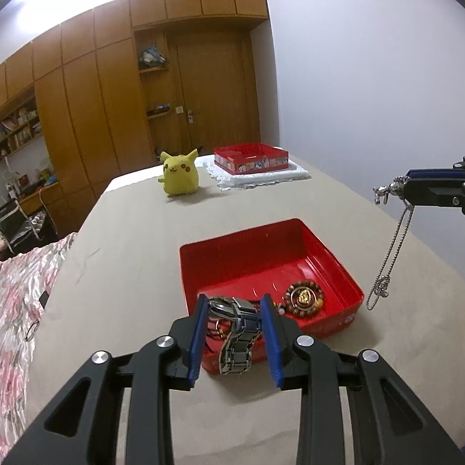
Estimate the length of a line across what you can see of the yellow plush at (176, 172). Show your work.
Physical span ~ 12.1 cm
Opposite edges: (162, 173), (198, 172)
Apparent span = sqrt((198 - 162)**2 + (173 - 172)**2) = 36 px
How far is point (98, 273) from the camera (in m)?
0.46
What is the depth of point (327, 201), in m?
0.63
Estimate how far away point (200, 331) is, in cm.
9.1
